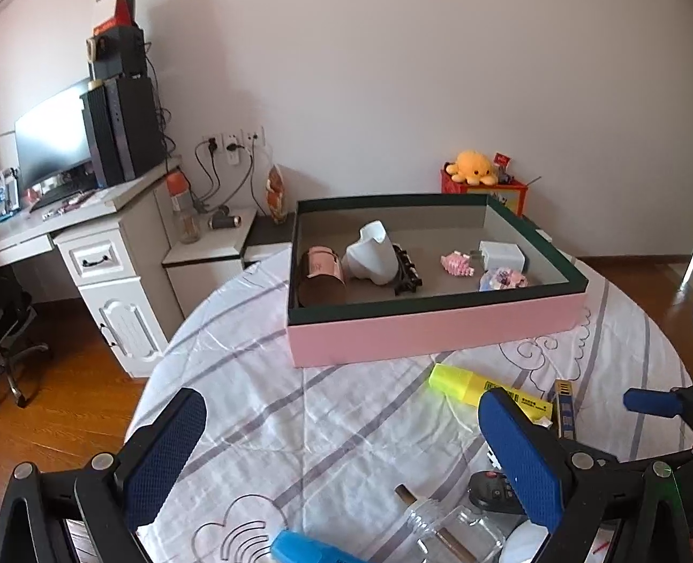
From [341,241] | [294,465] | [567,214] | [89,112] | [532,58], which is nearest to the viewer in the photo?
[294,465]

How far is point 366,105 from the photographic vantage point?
46.22 inches

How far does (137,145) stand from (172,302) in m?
0.59

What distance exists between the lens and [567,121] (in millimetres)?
1223

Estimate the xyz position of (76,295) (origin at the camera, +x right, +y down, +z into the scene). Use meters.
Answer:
(-1.630, 0.067, 1.501)

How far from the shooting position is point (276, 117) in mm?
1165

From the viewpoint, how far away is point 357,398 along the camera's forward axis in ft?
0.78

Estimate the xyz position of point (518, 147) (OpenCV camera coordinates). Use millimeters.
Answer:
(798, -632, 1297)

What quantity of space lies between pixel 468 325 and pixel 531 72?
149.4 cm

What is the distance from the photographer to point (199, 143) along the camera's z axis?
3.865ft

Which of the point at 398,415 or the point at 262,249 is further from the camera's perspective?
the point at 262,249

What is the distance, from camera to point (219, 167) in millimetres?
1231

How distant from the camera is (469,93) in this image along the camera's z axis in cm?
116.2

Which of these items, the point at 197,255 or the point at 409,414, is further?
the point at 197,255

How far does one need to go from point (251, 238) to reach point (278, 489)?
1101 mm

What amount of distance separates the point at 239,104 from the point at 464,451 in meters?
1.33

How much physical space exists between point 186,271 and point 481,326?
3.436 ft

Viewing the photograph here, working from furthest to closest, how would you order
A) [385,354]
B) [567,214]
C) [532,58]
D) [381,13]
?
[567,214] → [532,58] → [381,13] → [385,354]

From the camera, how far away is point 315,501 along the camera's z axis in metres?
0.17

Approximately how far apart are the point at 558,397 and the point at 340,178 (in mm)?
1256

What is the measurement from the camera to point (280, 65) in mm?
1052

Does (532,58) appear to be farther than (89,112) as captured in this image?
Yes

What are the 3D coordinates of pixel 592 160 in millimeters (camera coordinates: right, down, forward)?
(1332, -671, 1332)
